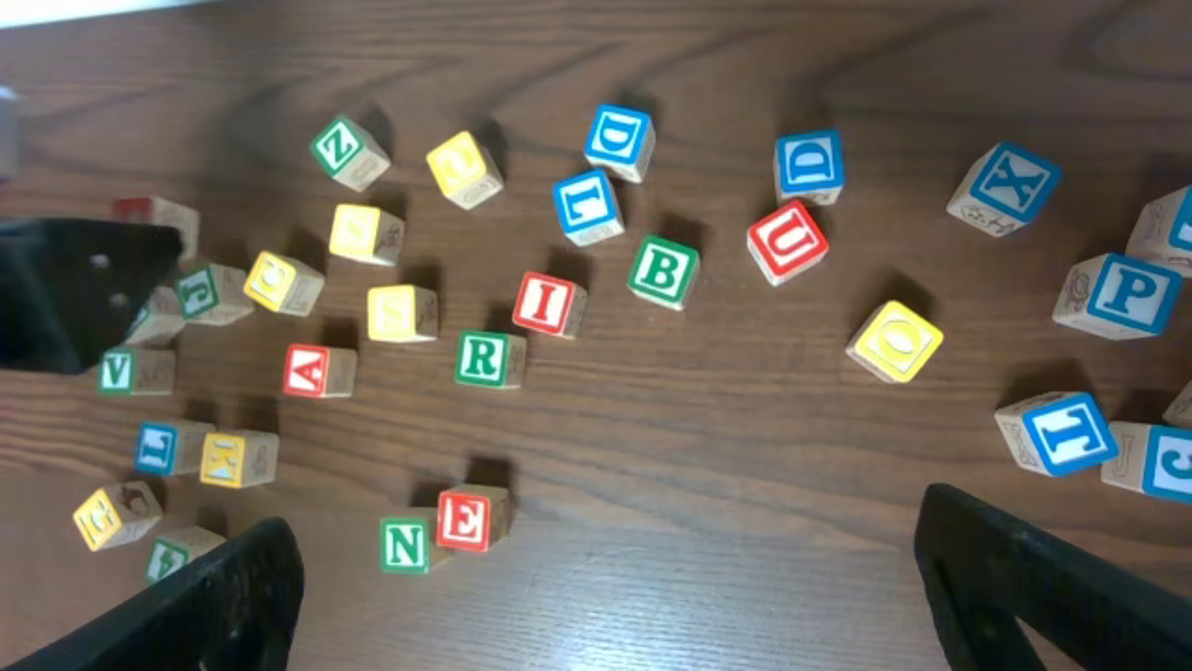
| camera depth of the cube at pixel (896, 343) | 11.3 inches. |
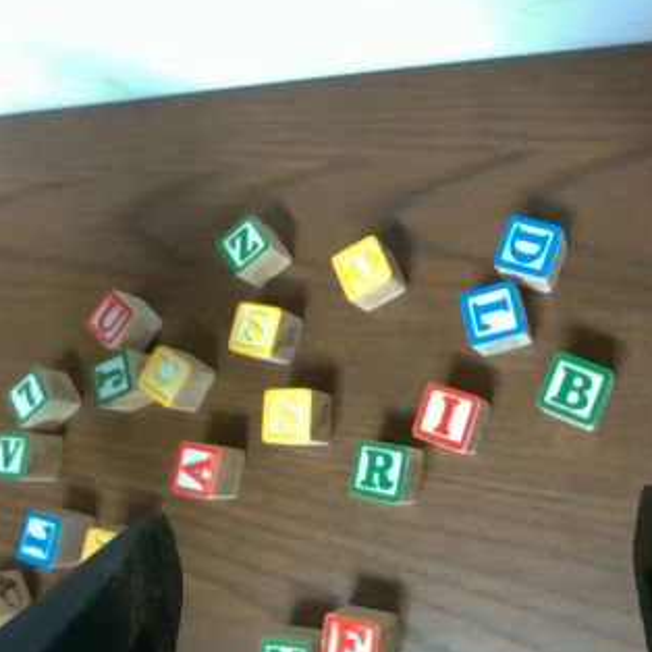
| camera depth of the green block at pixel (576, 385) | 13.1 inches. |
